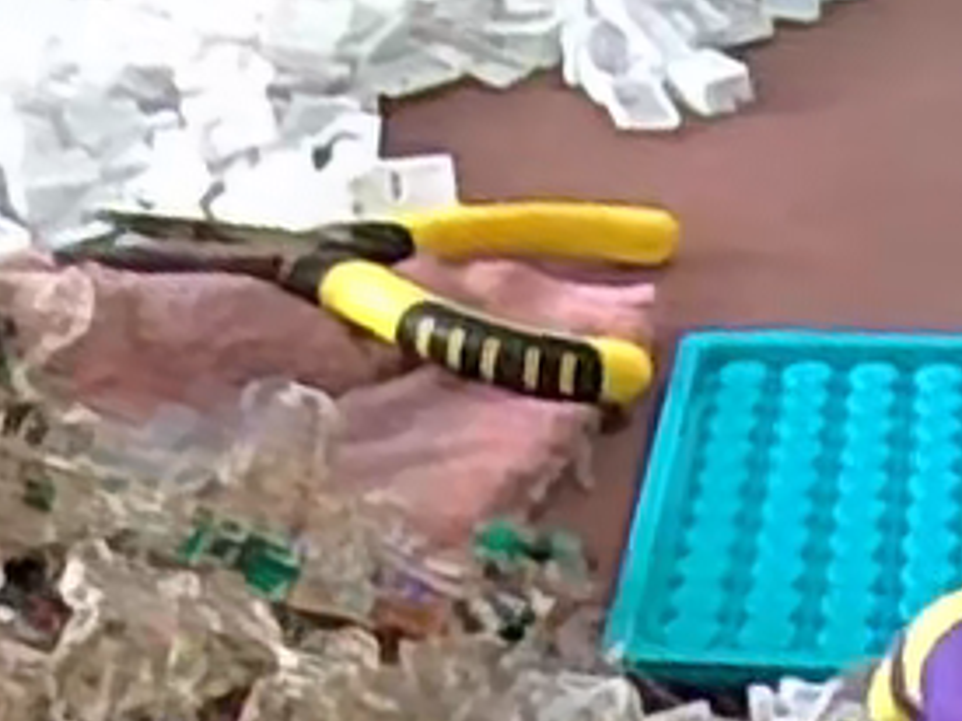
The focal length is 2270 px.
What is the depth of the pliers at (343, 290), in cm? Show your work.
Edges: (58, 255), (645, 345)
Actual size parallel to the image plane ≈ 15.4 cm
Apparent size = √((645 - 58)² + (345 - 255)²) = 594 px
Distance from the camera = focal length · actual size / apparent size = 2270 · 15.4 / 594 = 58.9 cm
